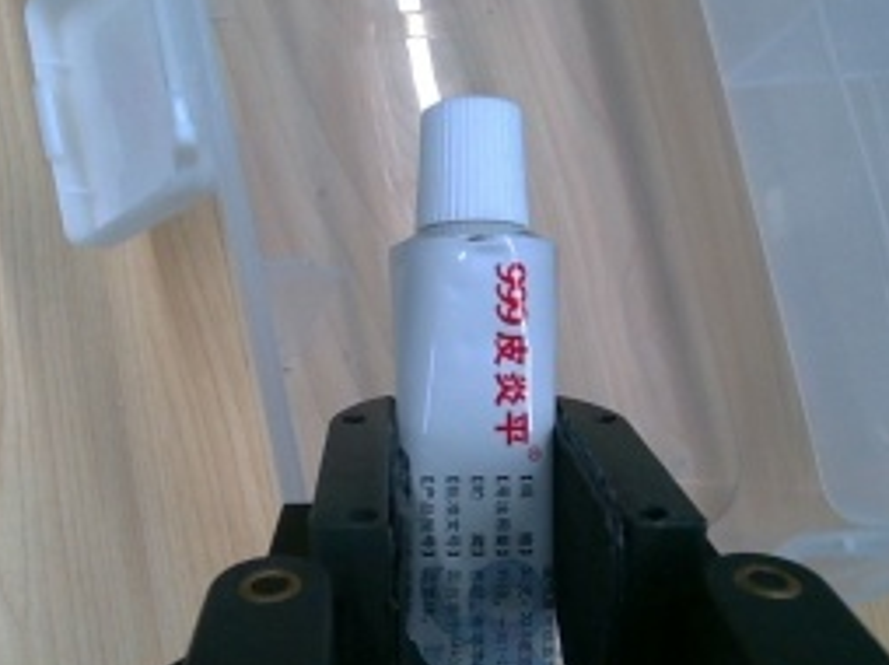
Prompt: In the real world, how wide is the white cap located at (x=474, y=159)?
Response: 1.4 cm

